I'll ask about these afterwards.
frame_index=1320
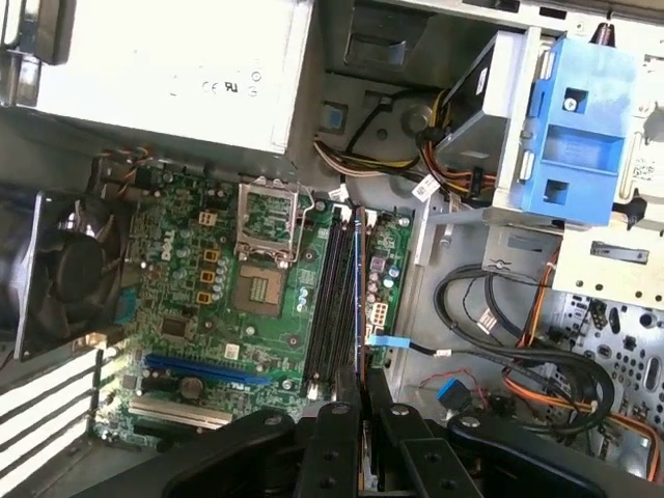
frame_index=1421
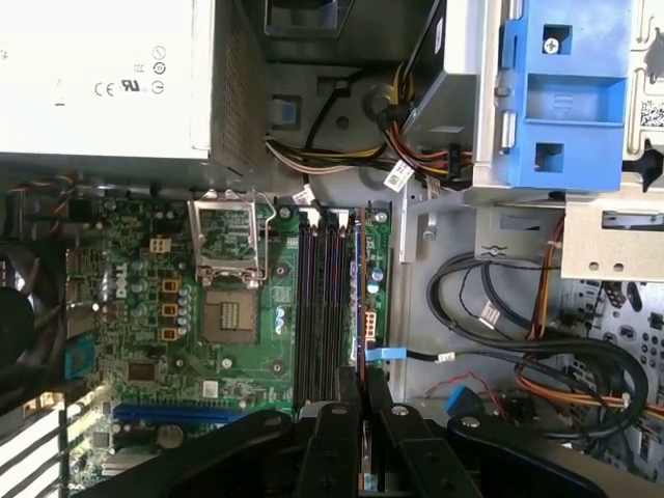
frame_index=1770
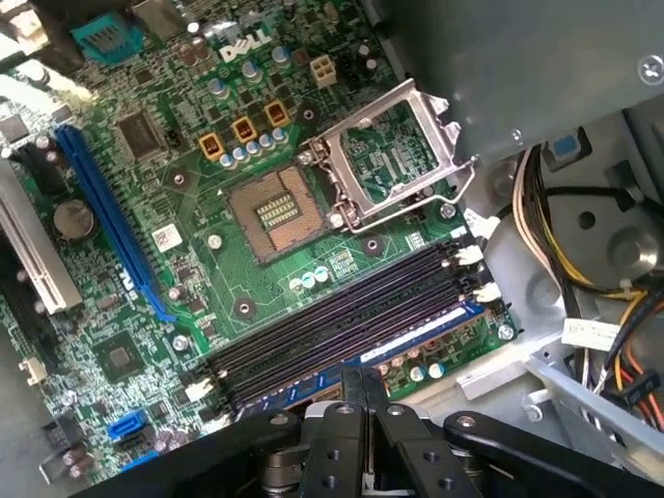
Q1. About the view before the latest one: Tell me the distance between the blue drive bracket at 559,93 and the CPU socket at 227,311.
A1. 25.2 cm.

